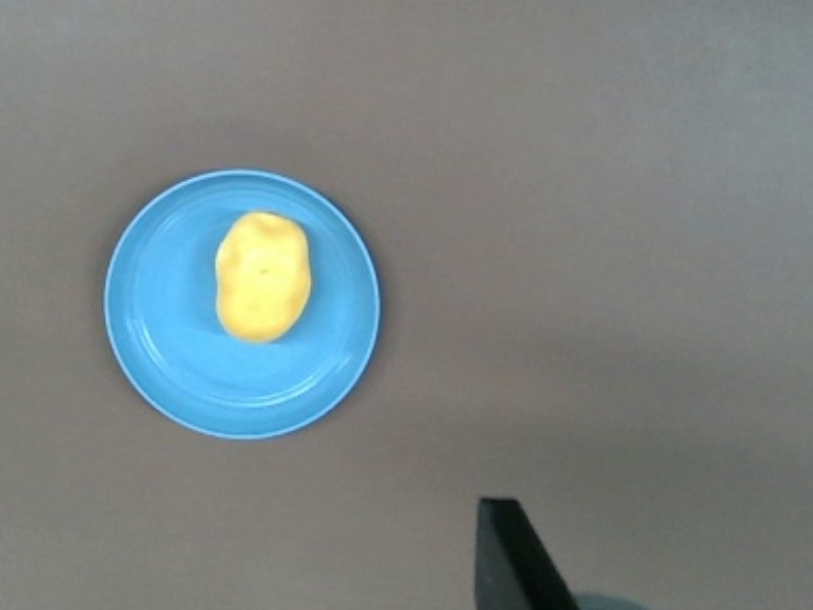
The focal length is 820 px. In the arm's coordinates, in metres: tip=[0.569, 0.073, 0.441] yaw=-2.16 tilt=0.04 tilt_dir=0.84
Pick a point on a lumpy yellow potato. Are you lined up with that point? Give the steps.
Lumpy yellow potato: pixel (265, 248)
Spot straight below the gripper: (301, 239)
Error right in the picture ≈ -0.025 m
Error up in the picture ≈ -0.004 m
Picture right, in the arm's axes = (cos(yaw), sin(yaw)) = (cos(-2.16), sin(-2.16)) = (-0.556, -0.831)
Picture up, in the arm's axes = (-sin(yaw), cos(yaw)) = (0.831, -0.556)
Move = error right × picture right + error up × picture up = -0.025 × (-0.556, -0.831) + (-0.004) × (0.831, -0.556) = (0.011, 0.023) m
Goal = tip + move = (0.569, 0.073) + (0.011, 0.023) = (0.580, 0.096) m
Length of the move = √(0.011² + 0.023²) = 0.025 m
Lined up (within 0.02 m)? 0.025 ≥ 0.02, so no
